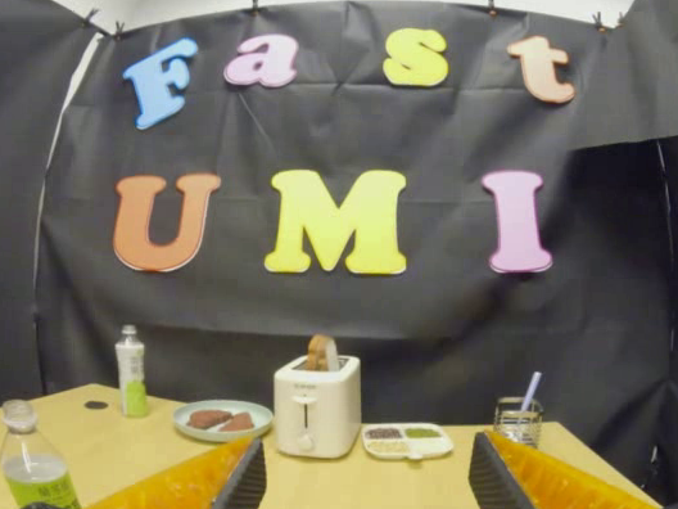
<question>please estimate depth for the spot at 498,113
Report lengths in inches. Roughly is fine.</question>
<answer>The depth is 39 inches.</answer>
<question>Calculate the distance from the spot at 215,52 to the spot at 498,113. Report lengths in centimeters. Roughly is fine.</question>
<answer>approx 90 centimeters</answer>
